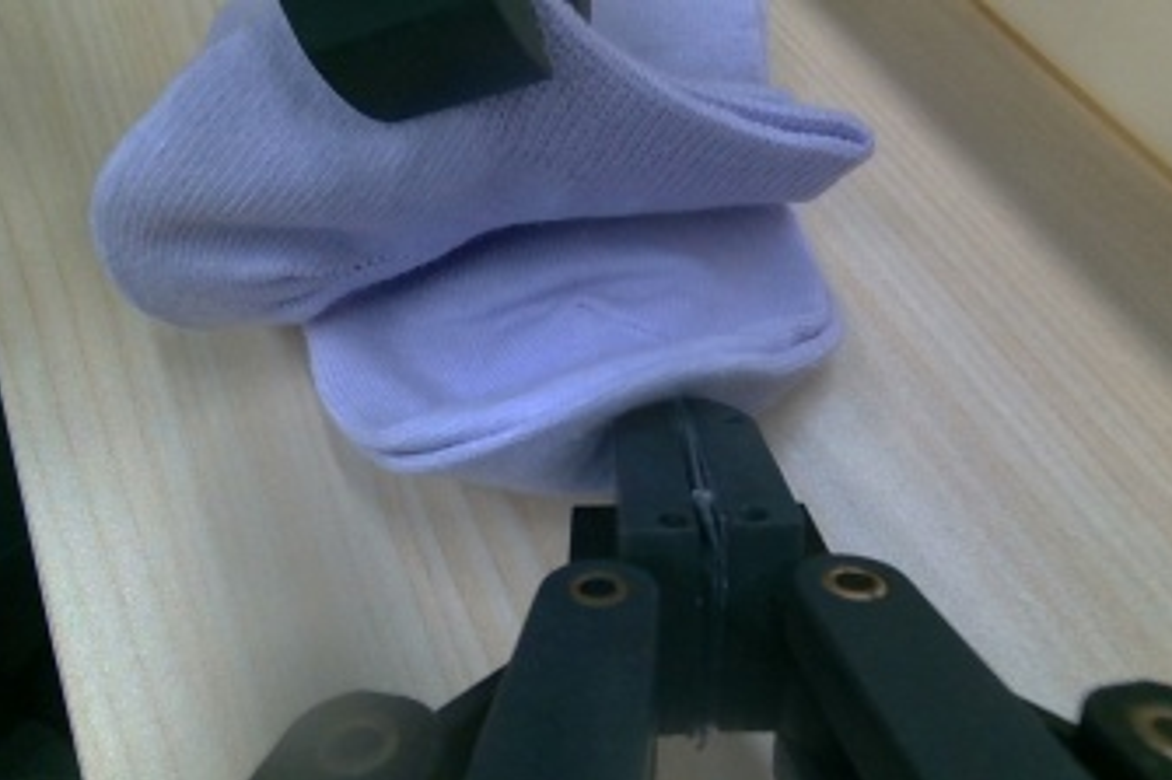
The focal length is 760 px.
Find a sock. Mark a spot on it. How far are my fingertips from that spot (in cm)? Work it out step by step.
Where the fingertips would meet: pixel (671, 463), depth ≈ 11.2 cm
Sock: pixel (274, 201), depth ≈ 9.5 cm
Forward = object depth - fingertip depth = 9.5 - 11.2 = -1.7 cm
Right of the fingertips ≈ -5.1 cm
Down from the fingertips ≈ -3.4 cm
Total distance = sqrt(forward^2 + right^2 + down^2) = sqrt((-1.7)^2 + (-5.1)^2 + (-3.4)^2) = 6.4 cm
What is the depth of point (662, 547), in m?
0.07
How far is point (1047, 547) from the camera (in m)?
0.11
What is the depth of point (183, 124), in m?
0.09
